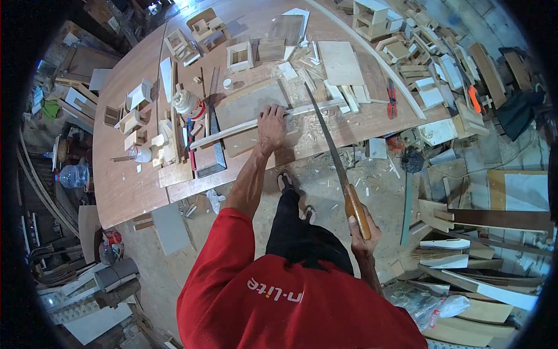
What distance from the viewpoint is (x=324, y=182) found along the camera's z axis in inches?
50.53

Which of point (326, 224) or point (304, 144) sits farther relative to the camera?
point (326, 224)

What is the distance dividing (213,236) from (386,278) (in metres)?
1.610

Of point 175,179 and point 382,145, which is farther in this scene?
point 382,145

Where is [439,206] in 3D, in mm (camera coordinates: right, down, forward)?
(1145, 195, 989)

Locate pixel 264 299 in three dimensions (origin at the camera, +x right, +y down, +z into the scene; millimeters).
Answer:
(-32, 157, 197)

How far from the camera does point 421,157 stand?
3.919 ft

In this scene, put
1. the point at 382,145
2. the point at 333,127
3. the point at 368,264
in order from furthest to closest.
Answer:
the point at 382,145 > the point at 333,127 > the point at 368,264

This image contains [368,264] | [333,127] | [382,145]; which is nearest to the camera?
[368,264]

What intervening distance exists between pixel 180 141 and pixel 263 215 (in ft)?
2.959

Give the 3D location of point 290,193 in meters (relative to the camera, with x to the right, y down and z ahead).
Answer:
(0.013, 0.080, 1.144)

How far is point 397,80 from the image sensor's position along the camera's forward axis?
517 mm

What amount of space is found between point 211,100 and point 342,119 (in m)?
0.472

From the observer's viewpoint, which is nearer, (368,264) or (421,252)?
(368,264)

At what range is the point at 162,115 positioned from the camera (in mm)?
595

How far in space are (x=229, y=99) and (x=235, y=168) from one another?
244mm

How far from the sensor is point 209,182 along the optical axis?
56.9cm

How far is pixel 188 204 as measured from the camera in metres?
1.366

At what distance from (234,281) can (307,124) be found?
0.482 meters

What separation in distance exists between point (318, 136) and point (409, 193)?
1176mm

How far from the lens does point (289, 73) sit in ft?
1.790

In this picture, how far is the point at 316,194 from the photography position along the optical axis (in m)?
1.301

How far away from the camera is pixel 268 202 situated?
4.317ft
